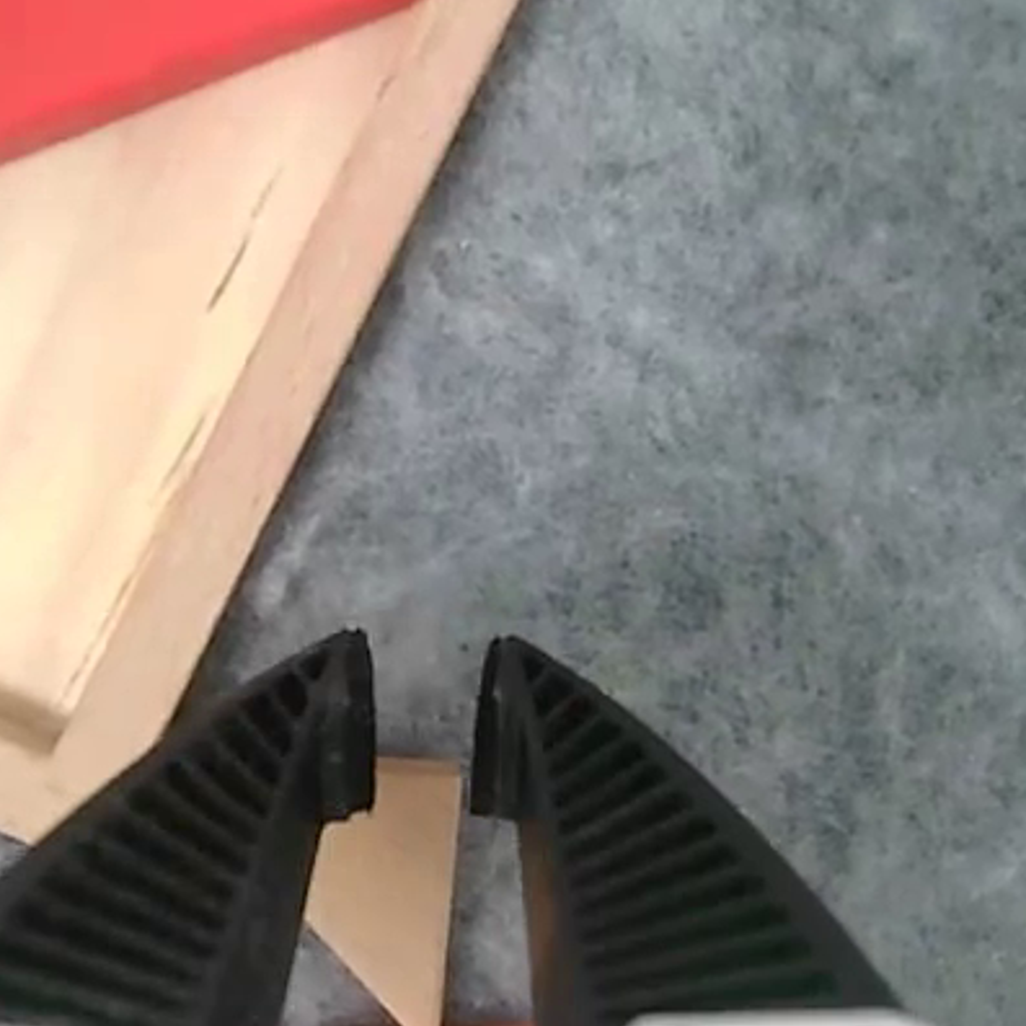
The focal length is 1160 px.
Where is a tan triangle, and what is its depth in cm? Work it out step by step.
Position in the image: (383, 874)
Endpoints: (371, 990), (392, 759)
Apparent size = sqrt((392 - 371)**2 + (990 - 759)**2) = 232 px
Actual size ~ 2.8 cm
Depth = focal length * actual size / apparent size = 1160 * 2.8 / 232 = 14.0 cm
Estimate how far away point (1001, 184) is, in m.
0.155
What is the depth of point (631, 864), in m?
0.096
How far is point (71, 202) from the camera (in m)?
0.139
